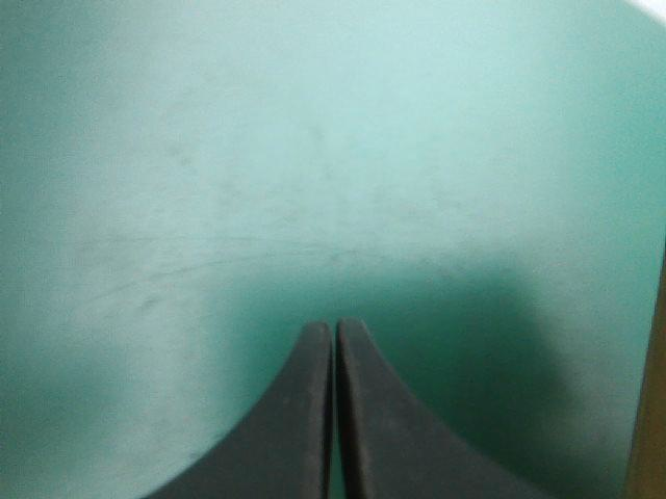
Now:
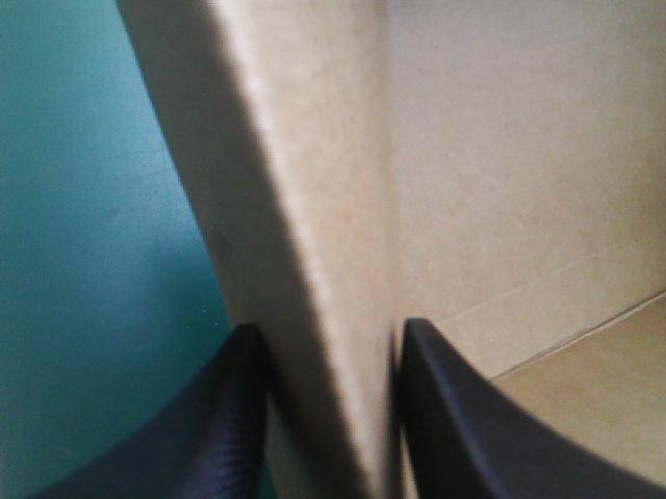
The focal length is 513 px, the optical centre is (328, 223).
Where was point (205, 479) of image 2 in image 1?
on the gripper
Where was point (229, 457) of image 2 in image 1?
on the gripper
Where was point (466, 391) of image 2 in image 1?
on the gripper
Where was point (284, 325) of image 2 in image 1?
moved
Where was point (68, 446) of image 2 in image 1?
out of view
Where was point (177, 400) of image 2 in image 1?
on the gripper
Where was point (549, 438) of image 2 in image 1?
on the gripper
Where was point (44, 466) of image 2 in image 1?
out of view
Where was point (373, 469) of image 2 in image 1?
out of view
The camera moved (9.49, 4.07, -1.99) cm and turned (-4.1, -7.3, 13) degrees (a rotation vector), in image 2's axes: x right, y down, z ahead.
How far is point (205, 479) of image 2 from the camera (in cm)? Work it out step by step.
In image 1: it moves with the camera, so can't triangulate
Depth by eye ≈ 6.5 cm
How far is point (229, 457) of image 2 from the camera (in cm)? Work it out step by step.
In image 1: it moves with the camera, so can't triangulate
Depth by eye ≈ 8.0 cm
